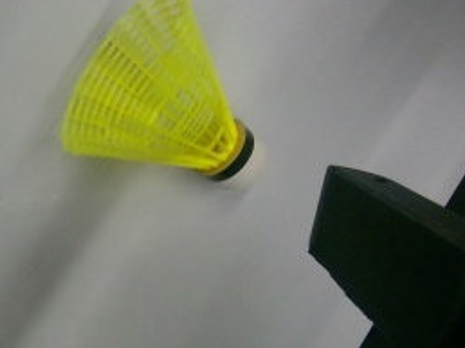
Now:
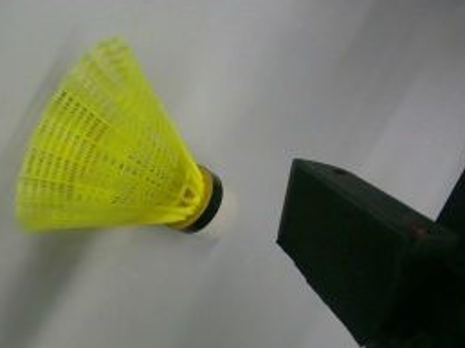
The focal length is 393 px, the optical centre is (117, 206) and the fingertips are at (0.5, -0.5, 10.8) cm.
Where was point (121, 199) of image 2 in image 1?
[157, 146]
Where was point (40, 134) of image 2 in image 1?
[85, 80]
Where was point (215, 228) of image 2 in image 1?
[243, 177]
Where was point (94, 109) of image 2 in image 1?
[137, 59]
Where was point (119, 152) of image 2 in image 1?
[158, 102]
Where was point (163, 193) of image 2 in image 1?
[195, 144]
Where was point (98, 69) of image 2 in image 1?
[146, 19]
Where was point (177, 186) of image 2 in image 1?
[209, 138]
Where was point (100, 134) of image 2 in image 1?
[140, 84]
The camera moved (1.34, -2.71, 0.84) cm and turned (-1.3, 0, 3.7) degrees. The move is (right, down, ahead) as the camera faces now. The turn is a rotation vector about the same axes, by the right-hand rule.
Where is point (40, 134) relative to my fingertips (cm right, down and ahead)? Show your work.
Same point in image 1: (85, 80)
Lens distortion: small
Corrected for the turn = (85, 80) rotated by (1.3, 0, -3.7) degrees = (76, 72)
Shift in y = 72 - 134 = -62 px
Pixels from centre = 72 - 206 = -134 px
Depth = (focal length · move down - pixels from centre · move ahead) / shift = (393 · (-2.71) - (-134) · 0.84) / (-62) = (-1065.03 - (-112.56)) / (-62) = -952.47 / (-62) = 15.4 cm
Right of the camera = (x - centre x) · depth / focal length = (40 - 117) · 15.4 / 393 = -3.0 cm
Down from the camera = (y - centre y) · depth / focal length = (134 - 206) · 15.4 / 393 = -2.8 cm
Offset = (right, down, depth) - fingertips = (-3.0, -2.8, 15.4) - (0.5, -0.5, 10.8) = (-3.5, -2.3, 4.6) cm
Would closing now pinch that exact spot? no
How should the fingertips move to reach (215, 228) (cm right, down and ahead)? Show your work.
Same point in image 1: (243, 177)
Lens distortion: small
Corrected for the turn = (243, 177) rotated by (1.3, 0, -3.7) degrees = (241, 160)
Shift in y = 160 - 228 = -68 px
Pixels from centre = 160 - 206 = -46 px
Depth = (focal length · move down - pixels from centre · move ahead) / shift = (393 · (-2.71) - (-46) · 0.84) / (-68) = (-1065.03 - (-38.64)) / (-68) = -1026.39 / (-68) = 15.1 cm
Right of the camera = (x - centre x) · depth / focal length = (215 - 117) · 15.1 / 393 = 3.8 cm
Down from the camera = (y - centre y) · depth / focal length = (228 - 206) · 15.1 / 393 = 0.8 cm
Offset = (right, down, depth) - fingertips = (3.8, 0.8, 15.1) - (0.5, -0.5, 10.8) = (3.3, 1.3, 4.3) cm
Would closing now pinch that exact spot? no
